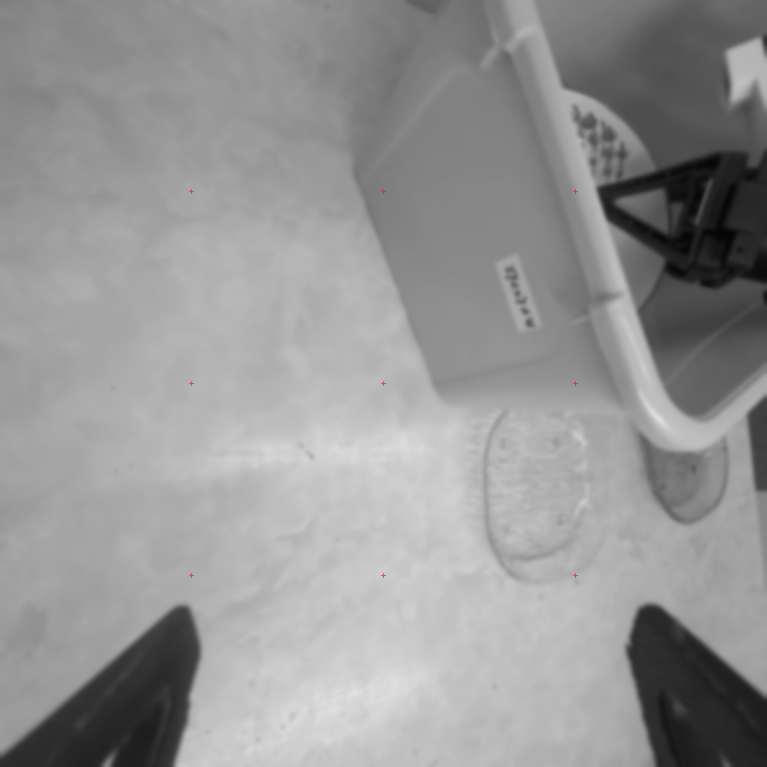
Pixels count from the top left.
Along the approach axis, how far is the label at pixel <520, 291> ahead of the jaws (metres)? 0.166 m.
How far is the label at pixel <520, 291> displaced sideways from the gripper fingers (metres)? Right by 0.057 m.
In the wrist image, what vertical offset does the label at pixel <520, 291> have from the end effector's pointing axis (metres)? Up by 0.017 m.
